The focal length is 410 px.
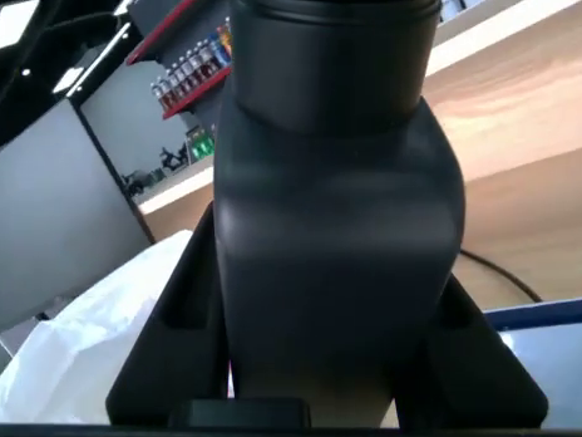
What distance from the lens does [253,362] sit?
7.8cm

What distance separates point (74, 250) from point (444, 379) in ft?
2.388

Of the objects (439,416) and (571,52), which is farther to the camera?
(571,52)

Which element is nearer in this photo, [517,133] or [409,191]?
[409,191]

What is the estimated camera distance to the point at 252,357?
0.252 feet

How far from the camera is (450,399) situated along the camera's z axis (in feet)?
0.228

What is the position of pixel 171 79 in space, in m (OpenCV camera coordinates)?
(-0.640, -0.737, 2.163)

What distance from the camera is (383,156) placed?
0.060 metres

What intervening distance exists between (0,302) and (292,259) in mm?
898

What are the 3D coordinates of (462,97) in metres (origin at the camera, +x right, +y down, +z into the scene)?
(0.174, -0.123, 0.427)

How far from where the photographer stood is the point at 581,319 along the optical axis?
0.191 meters

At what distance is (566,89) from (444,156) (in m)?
0.410

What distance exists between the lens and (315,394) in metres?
0.087

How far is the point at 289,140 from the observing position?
0.200 ft

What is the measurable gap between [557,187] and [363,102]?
0.407 meters

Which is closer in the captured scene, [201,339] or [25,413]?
[201,339]

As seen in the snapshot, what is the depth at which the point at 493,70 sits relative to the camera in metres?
0.401

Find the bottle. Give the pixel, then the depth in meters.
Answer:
(331, 209), 0.057 meters
